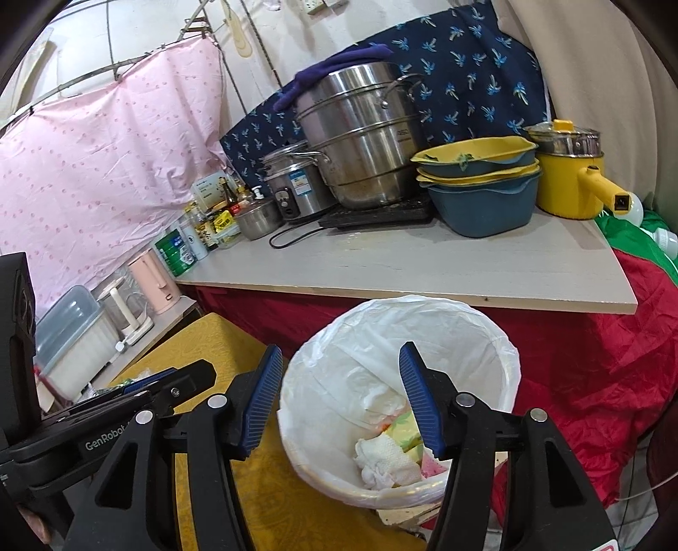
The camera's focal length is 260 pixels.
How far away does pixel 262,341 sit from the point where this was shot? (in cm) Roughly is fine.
Around 96 cm.
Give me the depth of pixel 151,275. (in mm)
Maybe 801 mm.
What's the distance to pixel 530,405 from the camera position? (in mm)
438 mm.
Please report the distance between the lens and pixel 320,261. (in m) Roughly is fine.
Approximately 0.53 m.
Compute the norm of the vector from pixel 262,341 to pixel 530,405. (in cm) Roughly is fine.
They're about 91 cm apart.
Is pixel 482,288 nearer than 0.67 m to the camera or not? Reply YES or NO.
YES
